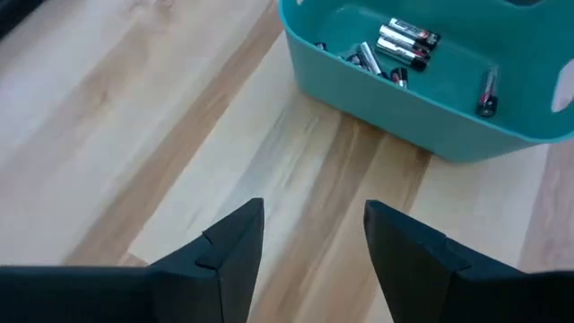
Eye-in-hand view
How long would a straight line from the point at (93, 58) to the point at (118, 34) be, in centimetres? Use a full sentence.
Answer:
A string stretched from the point at (93, 58) to the point at (118, 34) would measure 3.4cm.
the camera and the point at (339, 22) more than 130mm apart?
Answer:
Yes.
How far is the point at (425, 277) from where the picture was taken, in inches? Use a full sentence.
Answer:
Seen from the camera, the point at (425, 277) lies at a depth of 2.6in.
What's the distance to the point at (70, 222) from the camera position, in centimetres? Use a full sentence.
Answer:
From where the picture was taken, the point at (70, 222) is about 22.3cm away.
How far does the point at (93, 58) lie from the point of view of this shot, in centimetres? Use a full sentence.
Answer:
Seen from the camera, the point at (93, 58) lies at a depth of 27.6cm.
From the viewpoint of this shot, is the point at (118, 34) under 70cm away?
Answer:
Yes.
